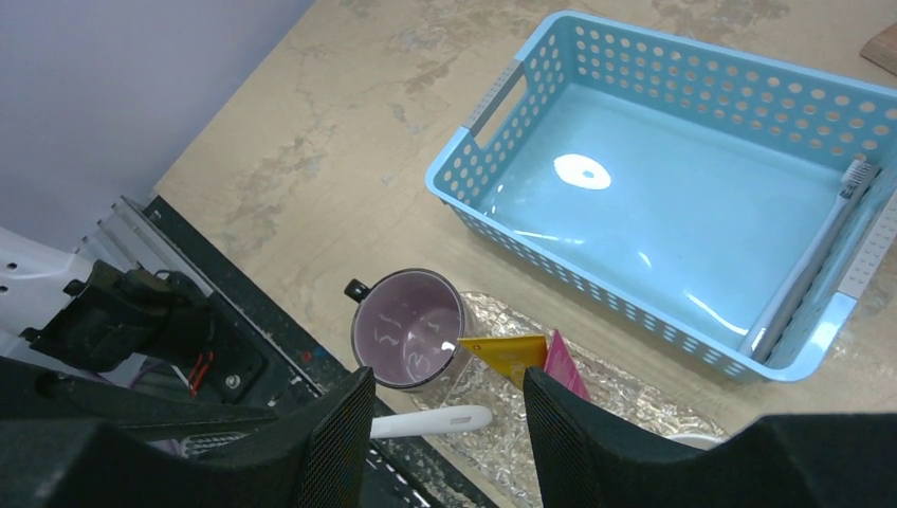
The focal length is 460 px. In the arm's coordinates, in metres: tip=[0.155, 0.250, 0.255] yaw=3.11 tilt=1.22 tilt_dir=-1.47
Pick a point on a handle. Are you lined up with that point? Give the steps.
Handle: at (456, 418)
Going straight down, the gripper lands at: (559, 439)
Gap right in the picture ≈ -0.042 m
Gap up in the picture ≈ 0.004 m
Picture right, in the arm's axes = (cos(yaw), sin(yaw)) = (cos(3.11), sin(3.11)) = (-1.000, 0.032)
Picture up, in the arm's axes = (-sin(yaw), cos(yaw)) = (-0.032, -1.000)
Move = gap right * picture right + gap up * picture up = -0.042 * (-1.000, 0.032) + 0.004 * (-0.032, -1.000) = (0.042, -0.005) m
New position = tip + move = (0.155, 0.250) + (0.042, -0.005) = (0.197, 0.245) m
Distance to move = sqrt(0.042^2 + (-0.005)^2) = 0.042 m
Lined up (within 0.02 m)? 0.042 >= 0.02, so no
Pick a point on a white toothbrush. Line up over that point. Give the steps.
White toothbrush: at (761, 338)
Going straight down, the gripper lands at: (559, 439)
Gap right in the picture ≈ 0.153 m
Gap up in the picture ≈ 0.062 m
Picture right, in the arm's axes = (cos(yaw), sin(yaw)) = (cos(3.11), sin(3.11)) = (-1.000, 0.032)
Picture up, in the arm's axes = (-sin(yaw), cos(yaw)) = (-0.032, -1.000)
Move = gap right * picture right + gap up * picture up = 0.153 * (-1.000, 0.032) + 0.062 * (-0.032, -1.000) = (-0.155, -0.057) m
New position = tip + move = (0.155, 0.250) + (-0.155, -0.057) = (0.000, 0.193) m
Distance to move = sqrt((-0.155)^2 + (-0.057)^2) = 0.165 m
Lined up before moving (within 0.02 m)? 0.165 >= 0.02, so no
